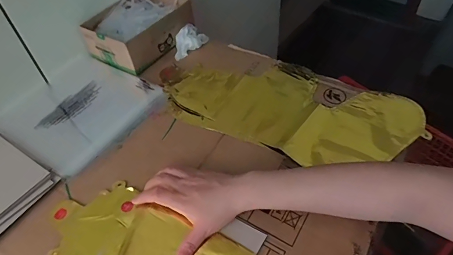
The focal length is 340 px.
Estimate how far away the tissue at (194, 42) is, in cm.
67.7
